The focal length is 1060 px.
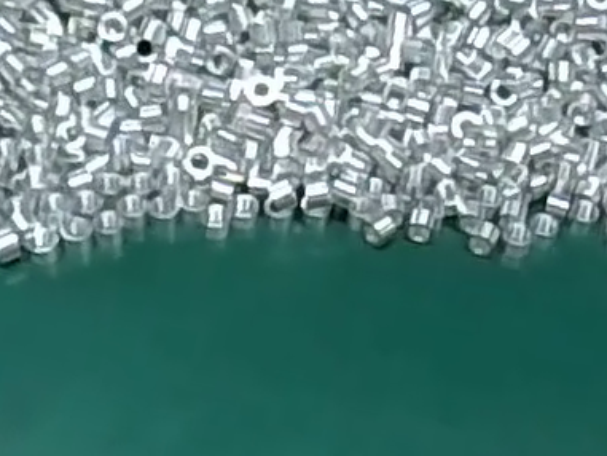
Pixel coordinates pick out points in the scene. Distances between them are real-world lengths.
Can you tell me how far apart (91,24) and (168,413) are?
0.18 meters

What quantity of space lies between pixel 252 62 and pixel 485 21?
10.2 centimetres

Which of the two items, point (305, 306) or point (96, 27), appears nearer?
point (305, 306)

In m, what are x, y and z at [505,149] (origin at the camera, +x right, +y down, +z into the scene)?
(0.085, -0.033, 0.440)

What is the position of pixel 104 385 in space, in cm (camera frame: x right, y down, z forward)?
(-6.8, 5.3, 37.9)

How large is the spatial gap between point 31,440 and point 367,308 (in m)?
0.13

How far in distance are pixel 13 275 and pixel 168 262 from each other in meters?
0.06

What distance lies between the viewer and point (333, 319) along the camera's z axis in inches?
15.87

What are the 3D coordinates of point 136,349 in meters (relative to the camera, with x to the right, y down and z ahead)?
(-0.059, 0.043, 0.390)

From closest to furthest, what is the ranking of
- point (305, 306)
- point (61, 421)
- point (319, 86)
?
point (61, 421) → point (305, 306) → point (319, 86)

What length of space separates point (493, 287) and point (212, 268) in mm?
110

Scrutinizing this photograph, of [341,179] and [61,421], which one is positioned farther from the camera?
[341,179]

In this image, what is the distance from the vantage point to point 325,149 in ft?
1.43

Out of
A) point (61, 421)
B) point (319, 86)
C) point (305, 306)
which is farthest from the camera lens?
point (319, 86)

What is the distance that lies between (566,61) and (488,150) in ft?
0.19

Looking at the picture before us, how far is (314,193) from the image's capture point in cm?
42.3

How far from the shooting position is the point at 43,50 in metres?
0.46

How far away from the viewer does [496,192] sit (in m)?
0.43

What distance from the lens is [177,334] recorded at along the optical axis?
1.299ft

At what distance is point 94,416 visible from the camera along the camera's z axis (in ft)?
1.21

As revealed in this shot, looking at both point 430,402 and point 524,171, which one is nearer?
point 430,402

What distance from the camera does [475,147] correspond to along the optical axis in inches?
17.34

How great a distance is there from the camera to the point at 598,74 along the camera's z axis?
45.6cm
